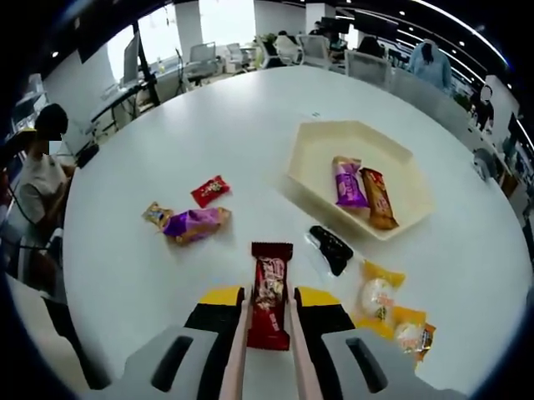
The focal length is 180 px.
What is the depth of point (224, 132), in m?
0.286
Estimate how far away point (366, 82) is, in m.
1.152
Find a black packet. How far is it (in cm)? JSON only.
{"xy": [330, 248], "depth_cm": 15.8}
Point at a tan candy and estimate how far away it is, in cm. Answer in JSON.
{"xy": [153, 214], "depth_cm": 18.5}
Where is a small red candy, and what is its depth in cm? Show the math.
Pixel: (211, 190)
Opposite edges: (195, 201), (224, 181)
Apparent span = √((224 - 195)² + (201 - 181)²) = 35 px
Real span ≈ 4.2 cm
Distance = focal length · real span / apparent span = 180 · 4.2 / 35 = 21.6 cm
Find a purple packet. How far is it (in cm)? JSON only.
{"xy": [348, 184], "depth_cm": 18.2}
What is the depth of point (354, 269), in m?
0.148
